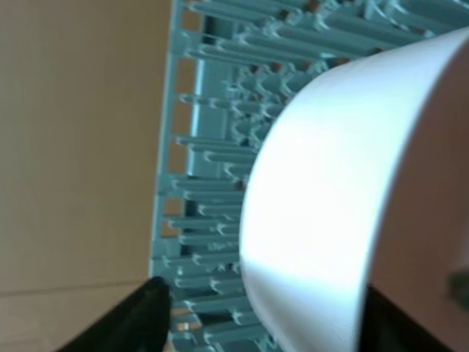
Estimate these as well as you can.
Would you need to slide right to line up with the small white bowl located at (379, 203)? Yes
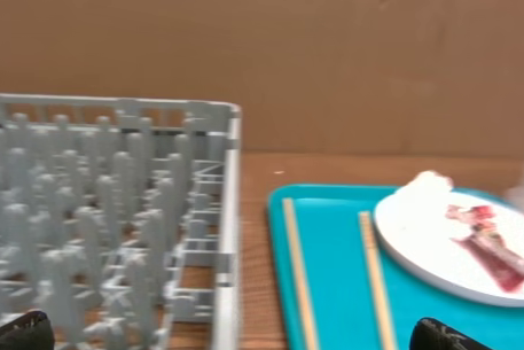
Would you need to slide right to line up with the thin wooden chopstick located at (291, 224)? Yes
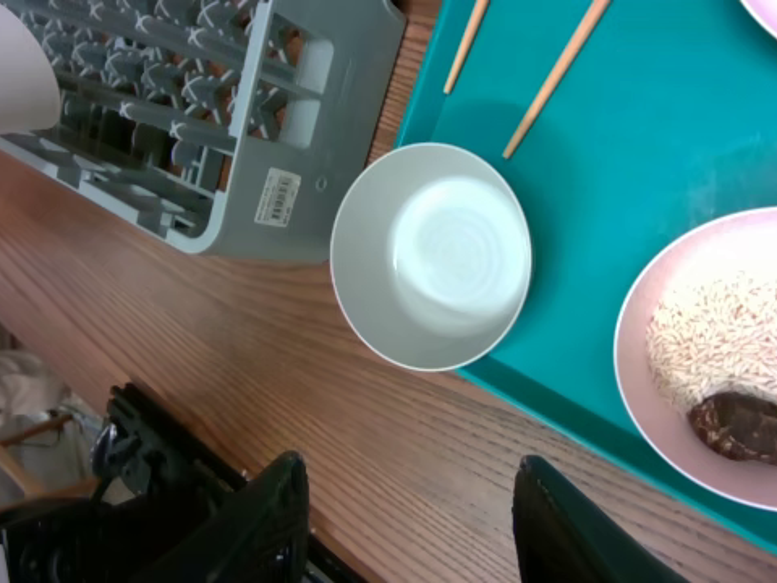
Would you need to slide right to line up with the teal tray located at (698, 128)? Yes
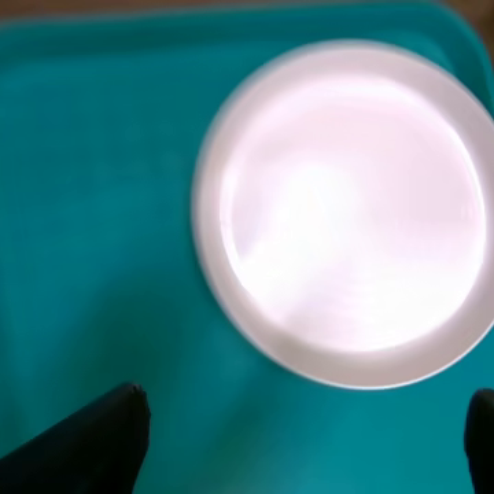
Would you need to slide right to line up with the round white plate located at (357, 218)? Yes
